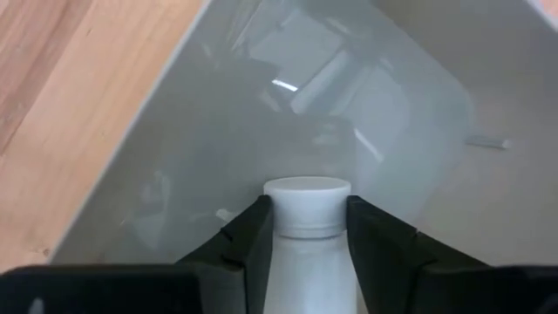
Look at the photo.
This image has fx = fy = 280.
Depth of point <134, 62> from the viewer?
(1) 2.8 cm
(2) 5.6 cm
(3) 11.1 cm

3

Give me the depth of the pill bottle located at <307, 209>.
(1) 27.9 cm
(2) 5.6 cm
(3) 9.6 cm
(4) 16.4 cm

3

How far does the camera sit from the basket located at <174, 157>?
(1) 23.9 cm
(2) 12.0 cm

2

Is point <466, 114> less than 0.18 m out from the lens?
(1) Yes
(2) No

1

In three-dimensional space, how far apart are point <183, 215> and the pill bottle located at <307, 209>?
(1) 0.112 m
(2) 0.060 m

2

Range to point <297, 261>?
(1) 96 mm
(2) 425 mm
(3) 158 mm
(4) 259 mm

1

